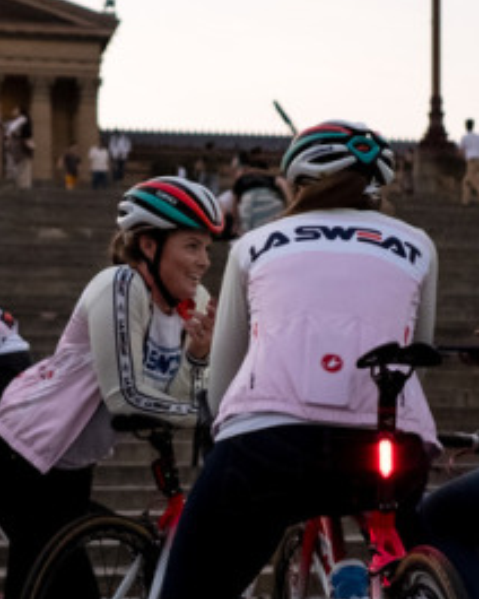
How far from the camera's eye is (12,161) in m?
33.1

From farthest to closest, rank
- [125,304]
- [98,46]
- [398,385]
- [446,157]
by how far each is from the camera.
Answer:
[98,46]
[446,157]
[125,304]
[398,385]

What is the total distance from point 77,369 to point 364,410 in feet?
4.36

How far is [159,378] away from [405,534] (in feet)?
2.95

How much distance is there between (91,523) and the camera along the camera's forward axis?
463 centimetres

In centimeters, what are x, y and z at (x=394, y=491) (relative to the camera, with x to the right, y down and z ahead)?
(34, 41, 383)

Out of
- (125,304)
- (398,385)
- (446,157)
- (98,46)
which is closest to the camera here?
(398,385)

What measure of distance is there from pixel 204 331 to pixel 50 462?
0.58 m

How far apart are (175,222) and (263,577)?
449 cm

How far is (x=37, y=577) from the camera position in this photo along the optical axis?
4.56 meters

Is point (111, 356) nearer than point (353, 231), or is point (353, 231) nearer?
point (353, 231)

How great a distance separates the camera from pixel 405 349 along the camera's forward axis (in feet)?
12.0

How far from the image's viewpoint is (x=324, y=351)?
3.77 meters

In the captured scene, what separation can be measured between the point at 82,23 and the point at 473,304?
53521 mm

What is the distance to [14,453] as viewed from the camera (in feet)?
16.5

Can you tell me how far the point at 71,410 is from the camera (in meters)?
4.87

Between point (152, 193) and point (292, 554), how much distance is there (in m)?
1.04

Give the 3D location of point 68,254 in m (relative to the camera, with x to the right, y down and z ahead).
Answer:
(-1.66, -0.44, 16.99)

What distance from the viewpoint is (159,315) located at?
4.76 meters

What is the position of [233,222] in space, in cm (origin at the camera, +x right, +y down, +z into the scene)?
(-5, -66, 1503)

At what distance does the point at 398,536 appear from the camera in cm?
395

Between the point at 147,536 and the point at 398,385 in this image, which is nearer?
the point at 398,385

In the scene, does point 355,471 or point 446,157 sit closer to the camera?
point 355,471
